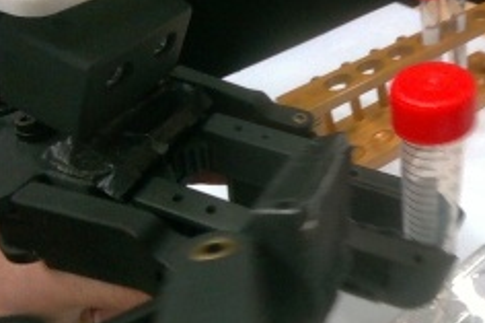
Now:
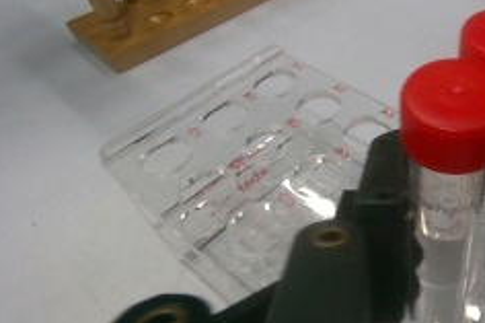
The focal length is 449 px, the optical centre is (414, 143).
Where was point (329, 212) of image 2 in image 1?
out of view
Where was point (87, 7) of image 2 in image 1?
hidden
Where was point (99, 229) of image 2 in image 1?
out of view
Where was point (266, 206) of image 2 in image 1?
out of view
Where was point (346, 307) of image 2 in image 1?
on the gripper
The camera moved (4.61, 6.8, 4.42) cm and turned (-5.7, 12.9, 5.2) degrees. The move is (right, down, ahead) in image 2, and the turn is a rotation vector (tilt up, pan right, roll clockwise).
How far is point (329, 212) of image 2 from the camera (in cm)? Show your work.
Same point in image 1: out of view, so can't triangulate
Depth by eye ≈ 13.2 cm
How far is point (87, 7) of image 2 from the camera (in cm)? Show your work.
Same point in image 1: hidden, so can't triangulate
Depth by eye ≈ 35.9 cm
